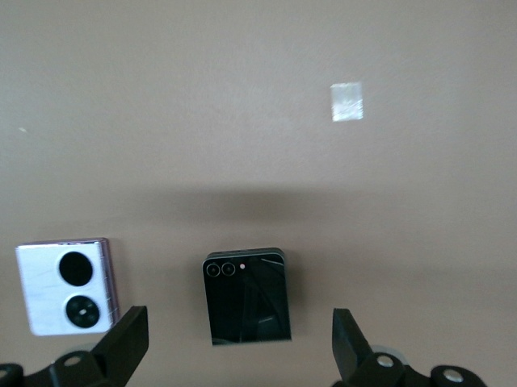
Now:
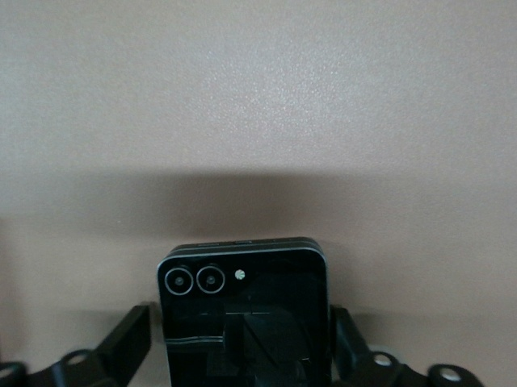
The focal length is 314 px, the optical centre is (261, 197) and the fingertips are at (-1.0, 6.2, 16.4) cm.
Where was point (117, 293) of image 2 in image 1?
[178, 255]
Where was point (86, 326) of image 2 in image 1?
[163, 275]
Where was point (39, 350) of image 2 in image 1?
[139, 290]
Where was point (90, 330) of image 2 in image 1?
[165, 277]
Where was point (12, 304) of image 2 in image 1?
[125, 267]
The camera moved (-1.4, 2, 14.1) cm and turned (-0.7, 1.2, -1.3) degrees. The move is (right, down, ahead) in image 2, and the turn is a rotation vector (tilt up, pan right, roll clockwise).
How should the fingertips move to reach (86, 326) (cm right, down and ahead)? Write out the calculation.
Same point in image 1: (163, 275)
Lens distortion: small
Without the rotation = (163, 275) rotated by (0.7, -1.2, 1.3) degrees = (154, 269)
Shift in x = 154 − 86 = 68 px
Pixels from centre = 154 − 261 = -107 px
Depth = (focal length × move right − pixels from centre × move ahead) / shift = (314 × (-1.4) − (-107) × 14.1) / 68 = (-439.6 − (-1508.7)) / 68 = 1069.1 / 68 = 15.7 cm
Right of the camera ≈ -8.8 cm
Down from the camera ≈ 6.6 cm
Offset = (right, down, depth) − fingertips = (-8.8, 6.6, 15.7) − (-1.0, 6.2, 16.4) = (-7.8, 0.4, -0.7) cm
If I closed now, would that point be between the fingertips? no
